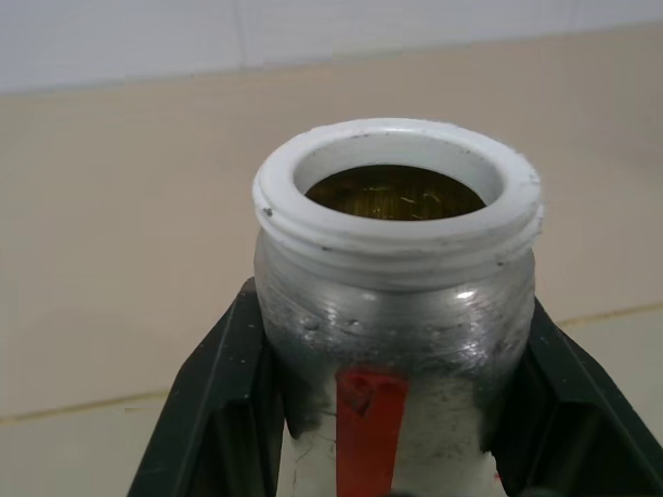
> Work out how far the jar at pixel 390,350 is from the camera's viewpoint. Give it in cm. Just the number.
5.6
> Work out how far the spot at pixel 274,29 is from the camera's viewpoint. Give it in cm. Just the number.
44.6
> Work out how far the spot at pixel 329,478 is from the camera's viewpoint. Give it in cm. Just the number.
7.3
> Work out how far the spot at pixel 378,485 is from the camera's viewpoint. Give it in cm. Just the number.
7.0
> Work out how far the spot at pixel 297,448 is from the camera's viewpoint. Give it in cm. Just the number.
7.5
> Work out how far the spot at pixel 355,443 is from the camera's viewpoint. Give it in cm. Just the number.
6.5
